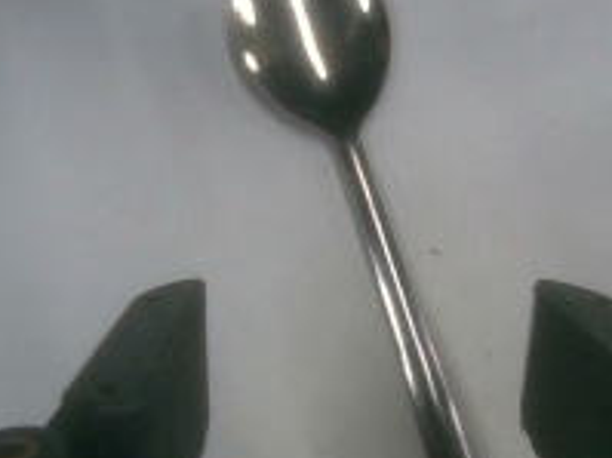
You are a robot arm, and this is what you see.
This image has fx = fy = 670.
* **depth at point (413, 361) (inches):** 5
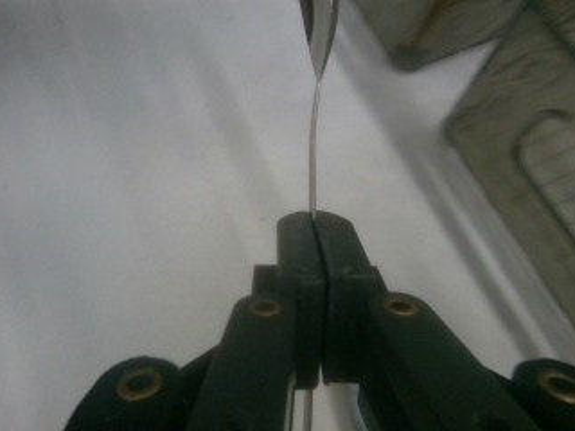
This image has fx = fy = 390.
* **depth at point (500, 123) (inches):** 6
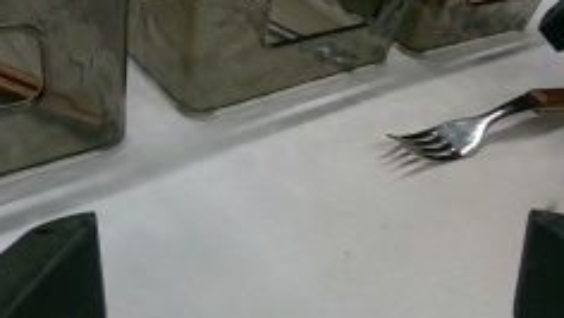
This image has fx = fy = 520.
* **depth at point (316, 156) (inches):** 10
